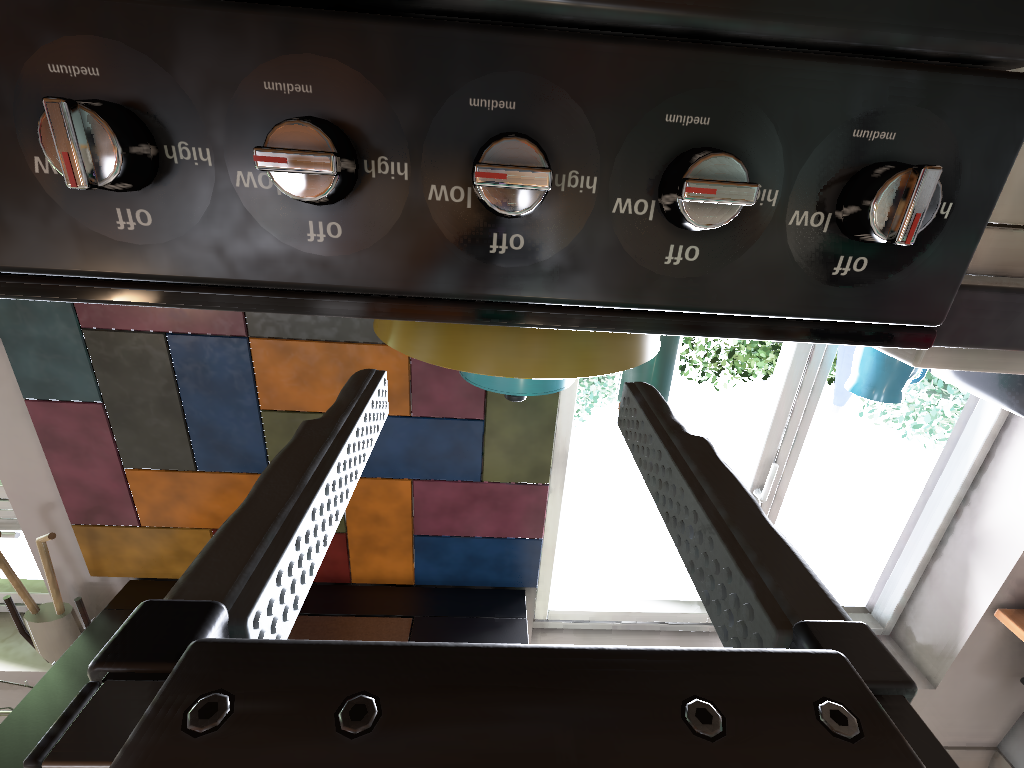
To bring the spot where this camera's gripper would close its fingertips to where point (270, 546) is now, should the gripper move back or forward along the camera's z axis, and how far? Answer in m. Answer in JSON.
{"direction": "back", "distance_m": 0.083}

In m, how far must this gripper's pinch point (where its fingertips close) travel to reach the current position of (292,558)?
0.09

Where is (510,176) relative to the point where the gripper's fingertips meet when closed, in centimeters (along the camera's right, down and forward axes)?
(0.2, -8.9, 2.7)

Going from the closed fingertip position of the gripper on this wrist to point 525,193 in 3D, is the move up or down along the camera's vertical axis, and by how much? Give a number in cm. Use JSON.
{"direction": "up", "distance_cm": 8.6}

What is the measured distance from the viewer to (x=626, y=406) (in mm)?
162

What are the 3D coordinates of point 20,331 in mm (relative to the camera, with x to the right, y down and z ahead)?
(-866, -92, 846)

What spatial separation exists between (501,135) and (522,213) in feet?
0.11

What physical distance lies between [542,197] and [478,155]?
33 mm

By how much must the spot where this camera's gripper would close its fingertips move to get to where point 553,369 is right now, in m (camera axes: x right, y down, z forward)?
(0.030, -0.014, 0.151)

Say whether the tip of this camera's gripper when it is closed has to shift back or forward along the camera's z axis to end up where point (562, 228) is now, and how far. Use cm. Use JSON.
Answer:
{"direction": "forward", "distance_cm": 6.3}

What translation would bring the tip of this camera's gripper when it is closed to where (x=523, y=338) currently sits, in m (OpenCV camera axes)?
(0.010, -0.034, 0.145)

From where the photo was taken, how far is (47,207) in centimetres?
22.1

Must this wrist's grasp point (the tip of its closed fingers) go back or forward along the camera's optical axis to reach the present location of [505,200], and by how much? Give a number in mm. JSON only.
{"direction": "forward", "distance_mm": 37}

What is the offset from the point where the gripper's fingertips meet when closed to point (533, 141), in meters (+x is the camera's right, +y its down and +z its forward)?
(0.011, -0.106, 0.033)

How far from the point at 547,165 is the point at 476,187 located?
1.23 inches

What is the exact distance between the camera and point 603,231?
0.23m

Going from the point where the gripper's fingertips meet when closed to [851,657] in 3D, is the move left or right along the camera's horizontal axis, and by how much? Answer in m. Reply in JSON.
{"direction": "right", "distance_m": 0.052}

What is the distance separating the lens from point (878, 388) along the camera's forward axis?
989 mm

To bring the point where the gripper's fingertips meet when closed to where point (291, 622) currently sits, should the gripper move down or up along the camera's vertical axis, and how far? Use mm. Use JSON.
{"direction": "down", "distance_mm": 39}

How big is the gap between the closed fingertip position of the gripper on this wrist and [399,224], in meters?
0.11
